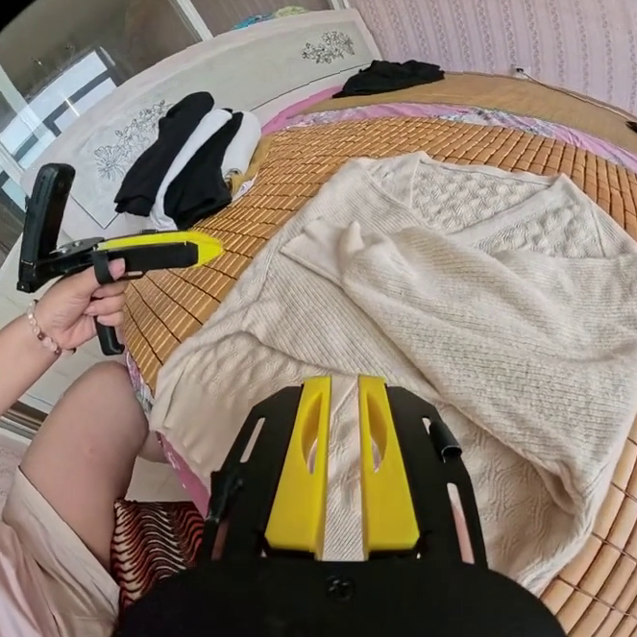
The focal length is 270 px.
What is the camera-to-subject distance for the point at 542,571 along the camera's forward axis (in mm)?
89

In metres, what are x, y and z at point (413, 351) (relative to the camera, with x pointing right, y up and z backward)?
(0.093, -0.030, -0.252)

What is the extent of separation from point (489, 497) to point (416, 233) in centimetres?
32.4

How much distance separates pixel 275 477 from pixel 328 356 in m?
0.215

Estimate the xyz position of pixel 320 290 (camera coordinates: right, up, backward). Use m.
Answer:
(0.002, 0.036, -0.346)

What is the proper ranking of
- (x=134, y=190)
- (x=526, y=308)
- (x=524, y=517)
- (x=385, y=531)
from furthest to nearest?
(x=134, y=190) → (x=526, y=308) → (x=524, y=517) → (x=385, y=531)

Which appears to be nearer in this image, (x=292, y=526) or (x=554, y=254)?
(x=292, y=526)

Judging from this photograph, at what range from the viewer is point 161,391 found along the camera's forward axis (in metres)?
0.354

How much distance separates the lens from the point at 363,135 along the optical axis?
0.685 meters

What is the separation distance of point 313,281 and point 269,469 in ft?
1.009

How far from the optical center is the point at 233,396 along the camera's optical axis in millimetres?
299

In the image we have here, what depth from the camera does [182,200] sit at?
0.637m

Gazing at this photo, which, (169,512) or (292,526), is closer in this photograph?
(292,526)

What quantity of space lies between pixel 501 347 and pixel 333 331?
17.5 centimetres

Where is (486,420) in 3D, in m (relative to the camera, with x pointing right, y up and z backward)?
(0.142, -0.080, -0.188)

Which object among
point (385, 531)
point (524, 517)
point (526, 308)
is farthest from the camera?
point (526, 308)

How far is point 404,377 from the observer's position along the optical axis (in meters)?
0.240

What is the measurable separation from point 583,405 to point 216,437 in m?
0.379

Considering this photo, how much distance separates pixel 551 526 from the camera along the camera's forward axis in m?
0.110

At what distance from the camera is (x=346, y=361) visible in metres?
0.270

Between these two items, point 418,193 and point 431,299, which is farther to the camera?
point 418,193

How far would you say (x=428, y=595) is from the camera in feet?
0.099

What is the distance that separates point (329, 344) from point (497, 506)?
22.4 centimetres
